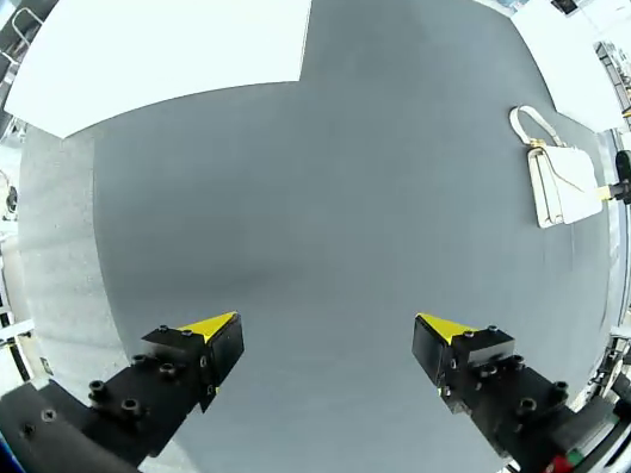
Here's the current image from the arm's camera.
Input: Depth of the spot at pixel 308,415 from the viewer? Use centimeters. Digits only.
Output: 26.6
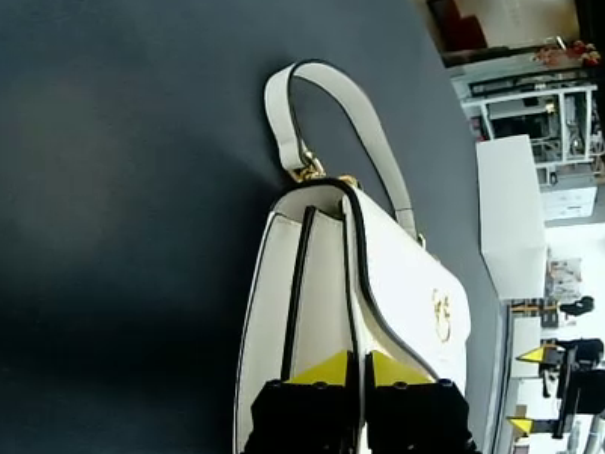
Input: Depth of the spot at pixel 396,210 from the viewer? Use centimeters. Digits only.
Output: 26.9
